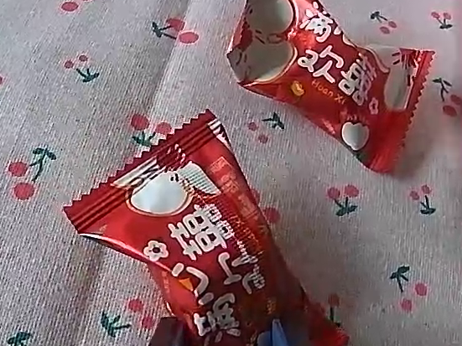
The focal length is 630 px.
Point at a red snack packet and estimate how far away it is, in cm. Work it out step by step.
Position in the image: (290, 51)
Endpoints: (245, 7), (412, 117)
Size in pixels = sqrt((412 - 245)**2 + (117 - 7)**2) = 200 px
Real size ~ 7.0 cm
Distance = focal length * real size / size in pixels = 630 * 7.0 / 200 = 22.1 cm
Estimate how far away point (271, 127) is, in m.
0.21
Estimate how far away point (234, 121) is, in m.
0.21
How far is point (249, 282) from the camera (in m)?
0.15
